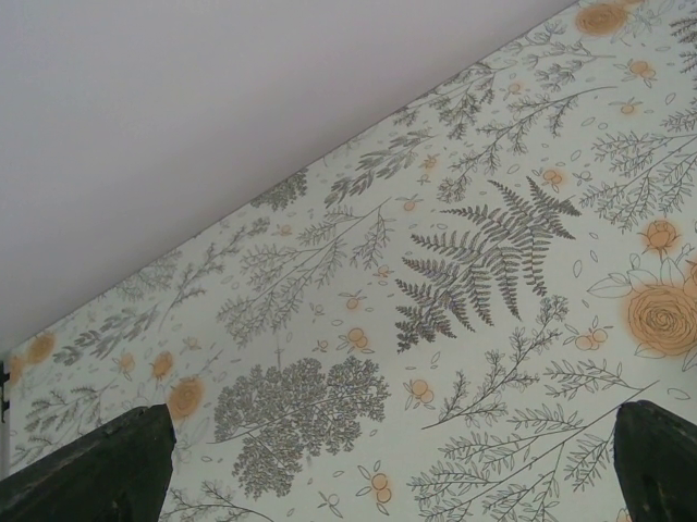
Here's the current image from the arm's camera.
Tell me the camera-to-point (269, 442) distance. 12.7 inches
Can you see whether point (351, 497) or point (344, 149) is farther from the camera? point (344, 149)
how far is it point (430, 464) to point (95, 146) 12.6 inches
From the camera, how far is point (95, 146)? 14.0 inches
